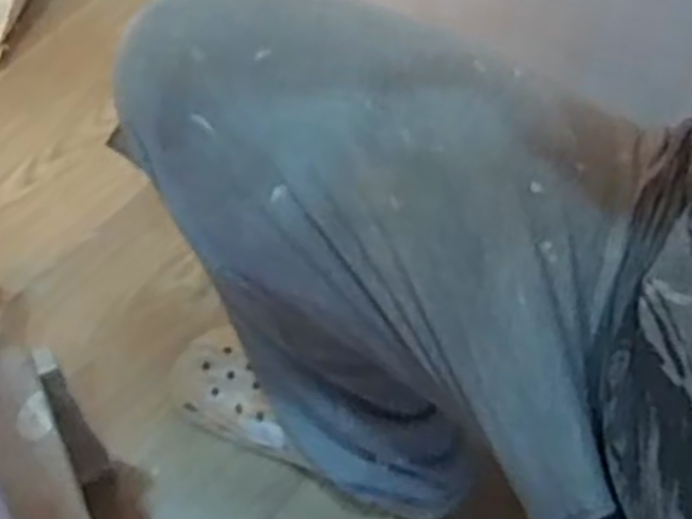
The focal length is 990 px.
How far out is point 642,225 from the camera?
0.528 meters

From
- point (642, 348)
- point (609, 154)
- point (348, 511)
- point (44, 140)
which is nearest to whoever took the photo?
point (642, 348)

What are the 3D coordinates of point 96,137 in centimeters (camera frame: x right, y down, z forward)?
(-25.6, -12.5, 100.0)

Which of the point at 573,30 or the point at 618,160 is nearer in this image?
the point at 618,160

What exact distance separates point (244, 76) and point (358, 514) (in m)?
0.494

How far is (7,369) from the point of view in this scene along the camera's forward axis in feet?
1.854

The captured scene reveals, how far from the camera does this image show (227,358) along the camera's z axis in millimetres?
869

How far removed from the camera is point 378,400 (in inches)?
28.66

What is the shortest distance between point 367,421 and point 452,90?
305 mm

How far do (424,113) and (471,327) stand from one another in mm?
110

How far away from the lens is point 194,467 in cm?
86.7

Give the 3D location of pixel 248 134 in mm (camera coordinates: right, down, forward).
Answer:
(-49, -62, 491)

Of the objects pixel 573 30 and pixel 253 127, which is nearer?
pixel 253 127

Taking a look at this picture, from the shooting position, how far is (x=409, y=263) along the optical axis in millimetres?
504

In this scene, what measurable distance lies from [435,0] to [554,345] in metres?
0.537

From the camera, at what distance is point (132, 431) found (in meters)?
0.866

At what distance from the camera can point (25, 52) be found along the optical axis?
1030 millimetres

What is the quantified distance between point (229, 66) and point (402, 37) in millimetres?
94

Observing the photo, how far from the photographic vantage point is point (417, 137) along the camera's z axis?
1.645 ft

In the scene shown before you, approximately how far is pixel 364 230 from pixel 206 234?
90mm

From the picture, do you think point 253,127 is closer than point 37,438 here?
Yes

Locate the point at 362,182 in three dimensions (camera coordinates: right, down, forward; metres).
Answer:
(0.008, -0.038, 0.495)

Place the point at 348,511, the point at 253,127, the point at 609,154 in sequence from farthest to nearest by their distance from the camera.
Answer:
the point at 348,511 → the point at 609,154 → the point at 253,127
